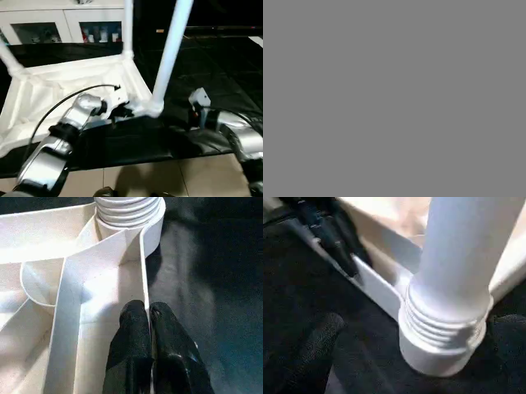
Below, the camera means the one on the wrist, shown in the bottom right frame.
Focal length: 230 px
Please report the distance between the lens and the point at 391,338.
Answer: Approximately 19.4cm.
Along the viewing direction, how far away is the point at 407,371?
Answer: Approximately 17.2cm.
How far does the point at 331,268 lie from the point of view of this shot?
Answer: Approximately 26.4cm.
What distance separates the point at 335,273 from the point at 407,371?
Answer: Approximately 14.2cm.
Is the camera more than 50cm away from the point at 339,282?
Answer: Nope.
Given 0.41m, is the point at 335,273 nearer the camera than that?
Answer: Yep.
